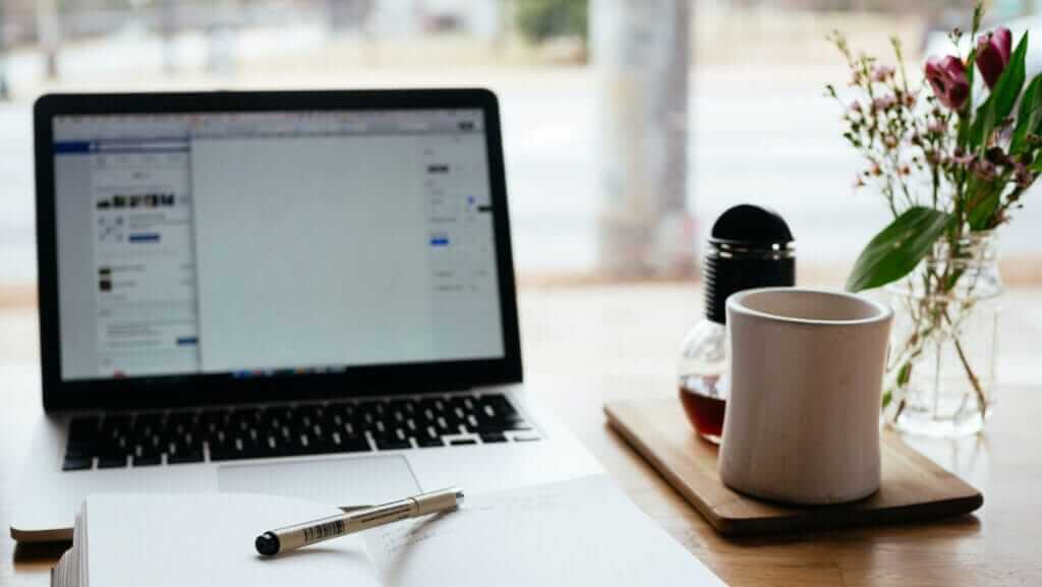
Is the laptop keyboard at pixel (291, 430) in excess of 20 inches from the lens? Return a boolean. True
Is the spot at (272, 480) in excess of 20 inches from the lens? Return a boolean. True
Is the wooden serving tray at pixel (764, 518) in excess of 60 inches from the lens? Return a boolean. False
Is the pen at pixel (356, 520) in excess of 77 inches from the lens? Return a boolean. False
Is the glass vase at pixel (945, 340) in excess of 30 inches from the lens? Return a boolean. True
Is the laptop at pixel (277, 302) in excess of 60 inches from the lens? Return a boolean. False
